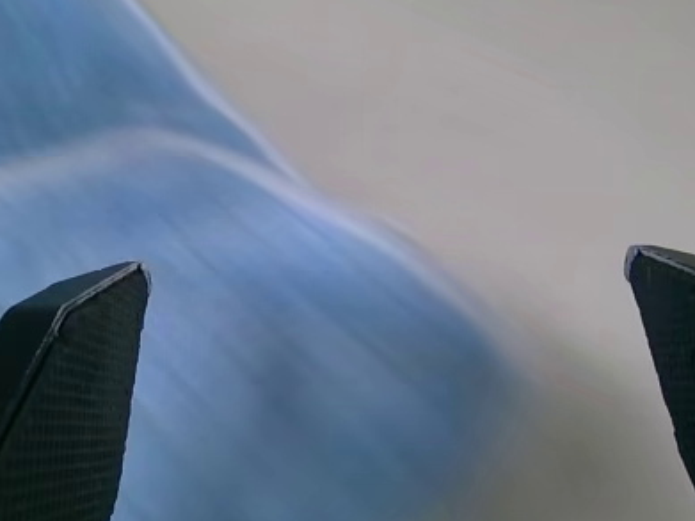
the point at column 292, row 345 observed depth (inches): 6.1
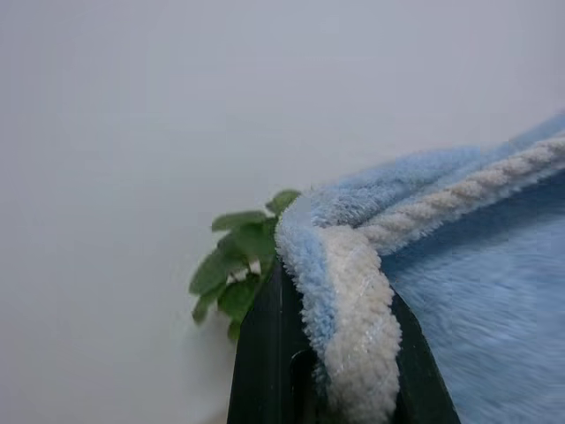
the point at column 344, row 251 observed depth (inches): 2.7
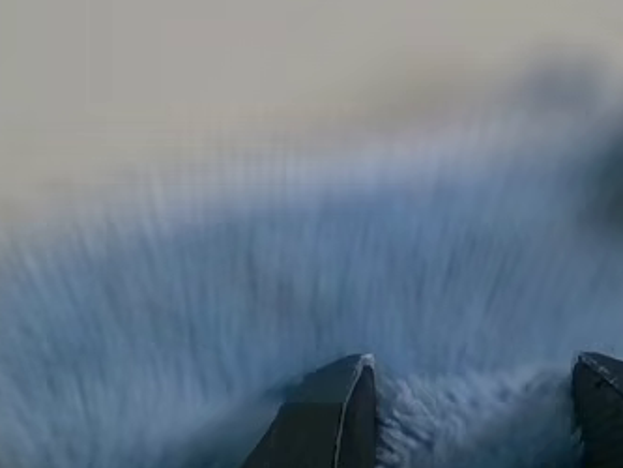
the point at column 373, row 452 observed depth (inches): 3.2
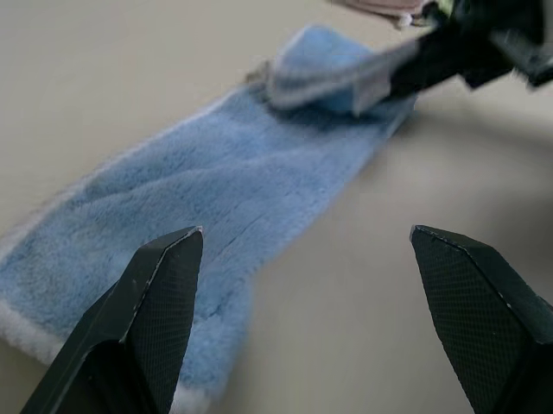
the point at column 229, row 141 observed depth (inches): 8.1
